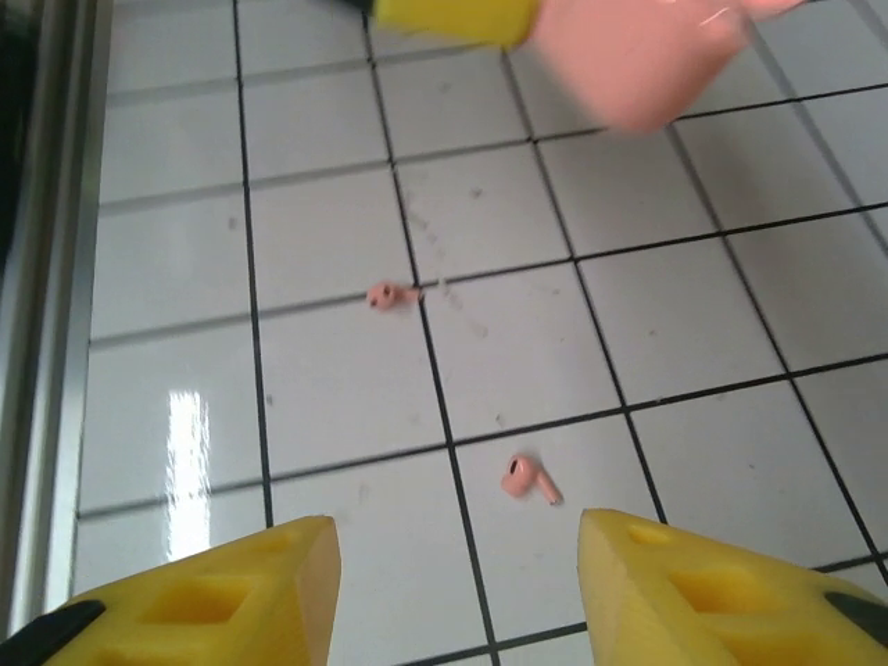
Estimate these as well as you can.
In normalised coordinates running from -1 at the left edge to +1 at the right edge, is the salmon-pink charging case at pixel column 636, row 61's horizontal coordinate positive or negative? Positive.
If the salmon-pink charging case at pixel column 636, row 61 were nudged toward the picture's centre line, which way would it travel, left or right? Left.
